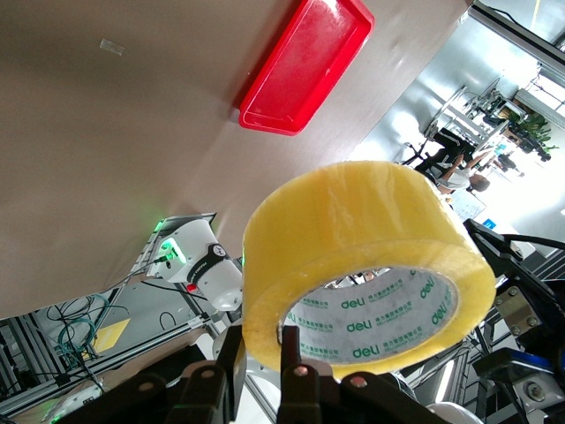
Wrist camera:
**Question:** Distance, the point at <133, 191> to the point at <211, 235> (mm)?
**Answer:** 301 mm

**Question:** Distance, the point at <393, 218> to the point at <177, 270> (mm)?
**Answer:** 884 mm

**Question:** Distance, the point at <117, 369> to the point at <538, 372> (mm)?
**Answer:** 1617 mm

**Question:** Tell me if the point at <393, 218> is nearer to the camera than 200 mm. Answer yes or no.
**Answer:** yes

**Question:** Next: depth of the point at <313, 106> minus depth of the point at <538, 372>. Answer in mm.
**Answer:** 642 mm

